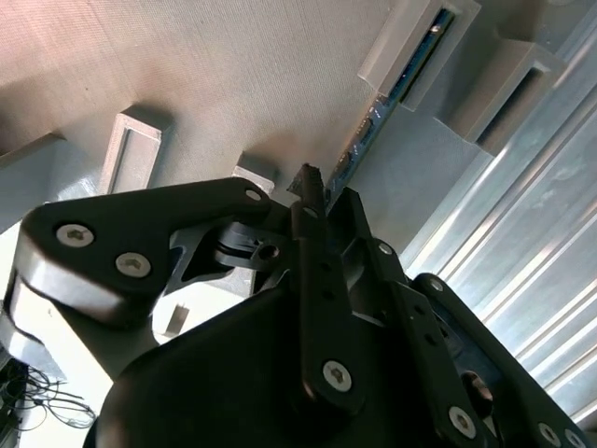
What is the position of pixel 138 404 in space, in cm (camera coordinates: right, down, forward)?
(-2.3, 2.7, 5.3)

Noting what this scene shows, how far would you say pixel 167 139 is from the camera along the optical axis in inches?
5.97

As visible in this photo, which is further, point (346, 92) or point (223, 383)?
point (346, 92)

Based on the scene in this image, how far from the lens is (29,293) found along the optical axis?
0.234 ft

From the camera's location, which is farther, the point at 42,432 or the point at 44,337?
the point at 42,432

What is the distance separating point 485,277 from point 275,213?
0.133 meters

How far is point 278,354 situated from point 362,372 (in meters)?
0.017

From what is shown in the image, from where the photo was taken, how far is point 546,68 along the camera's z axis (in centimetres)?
11.5

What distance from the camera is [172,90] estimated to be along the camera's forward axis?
142mm

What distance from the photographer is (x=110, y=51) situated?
0.135 m

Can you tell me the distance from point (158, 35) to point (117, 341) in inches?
4.37

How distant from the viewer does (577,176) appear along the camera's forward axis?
0.545 feet

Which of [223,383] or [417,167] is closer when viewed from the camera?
[223,383]

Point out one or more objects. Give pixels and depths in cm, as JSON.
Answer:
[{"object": "grey holder block", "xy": [410, 48], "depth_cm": 11.4}]

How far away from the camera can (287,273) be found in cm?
9.7

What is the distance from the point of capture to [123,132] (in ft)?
0.457

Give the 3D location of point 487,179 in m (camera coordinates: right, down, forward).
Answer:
(0.086, -0.019, 0.167)

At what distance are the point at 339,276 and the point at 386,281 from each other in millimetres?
20
